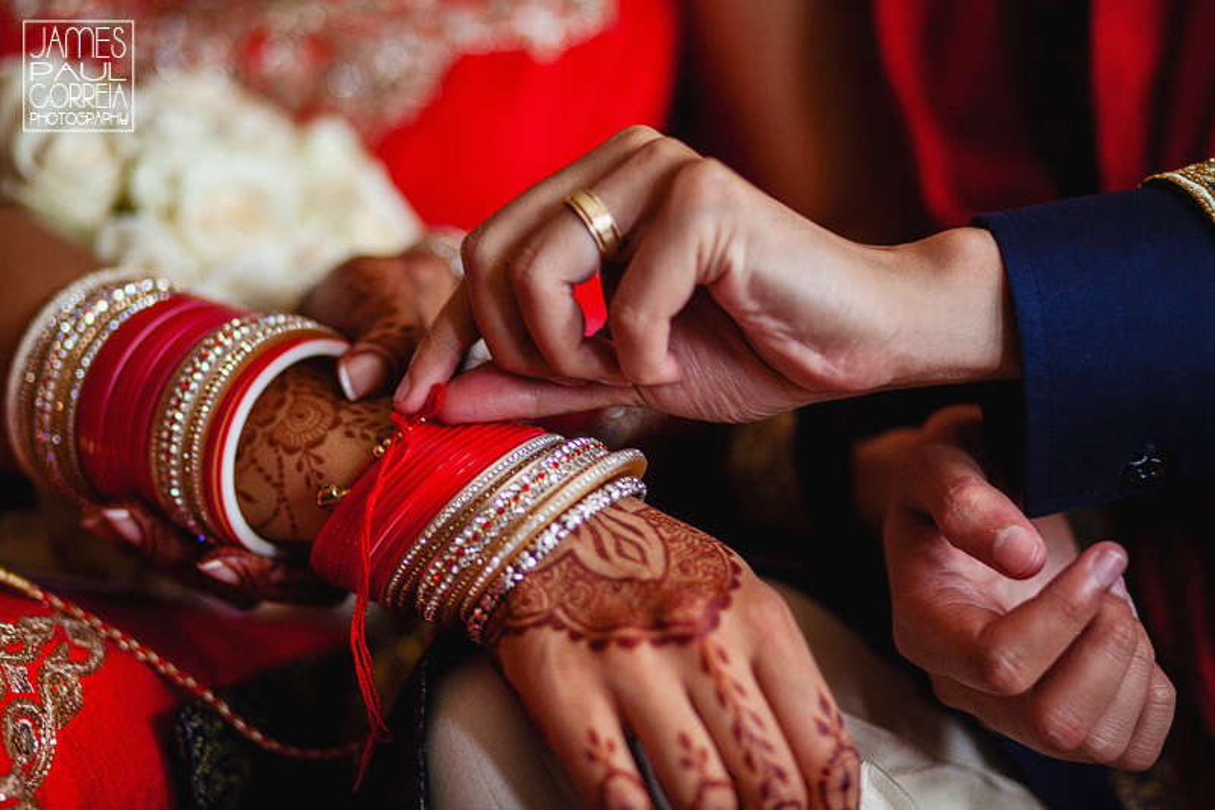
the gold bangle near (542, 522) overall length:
6.8 cm
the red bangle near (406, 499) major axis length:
6.7 cm
